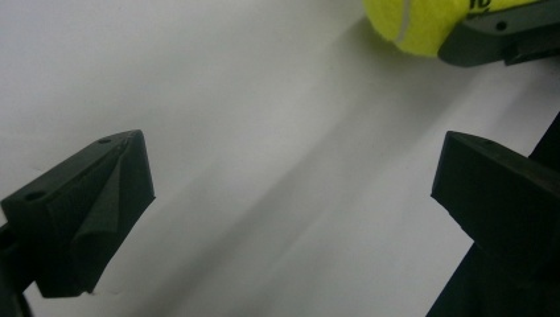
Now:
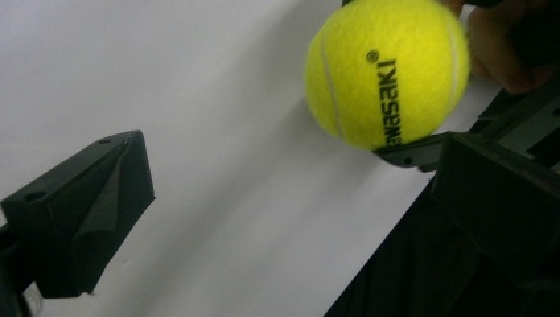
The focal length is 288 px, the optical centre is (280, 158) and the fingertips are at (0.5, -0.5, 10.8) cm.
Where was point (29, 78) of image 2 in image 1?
[29, 58]
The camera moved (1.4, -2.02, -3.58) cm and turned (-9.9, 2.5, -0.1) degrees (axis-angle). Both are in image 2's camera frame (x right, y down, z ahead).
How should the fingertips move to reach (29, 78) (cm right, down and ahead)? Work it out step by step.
Same point in image 1: (29, 58)
Lens distortion: small
Without the rotation = (29, 58) rotated by (9.9, -2.5, 0.1) degrees = (-16, -8)
Shift in y = -8 - 78 = -86 px
Pixels from centre = -8 - 158 = -166 px
Depth = (focal length × move down - pixels from centre × move ahead) / shift = (288 × (-2.02) - (-166) × (-3.58)) / (-86) = (-581.76 - 594.28) / (-86) = -1176.04 / (-86) = 13.7 cm
Right of the camera ≈ -12.1 cm
Down from the camera ≈ -3.9 cm
Offset = (right, down, depth) - fingertips = (-12.1, -3.9, 13.7) - (0.5, -0.5, 10.8) = (-12.6, -3.4, 2.9) cm
Between the fingers? no
